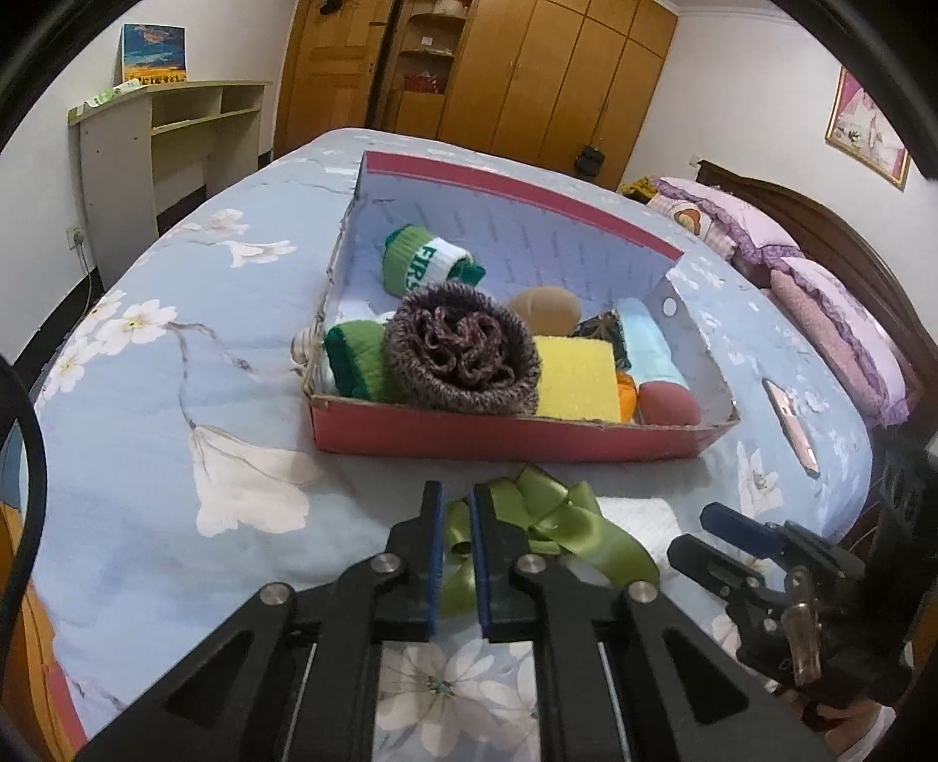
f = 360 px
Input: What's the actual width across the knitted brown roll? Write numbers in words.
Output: Six centimetres.
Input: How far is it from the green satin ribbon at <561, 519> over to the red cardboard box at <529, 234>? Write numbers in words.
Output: Twenty-one centimetres.
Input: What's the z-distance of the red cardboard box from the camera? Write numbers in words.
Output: Twenty-five centimetres.
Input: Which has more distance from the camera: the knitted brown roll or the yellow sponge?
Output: The yellow sponge.
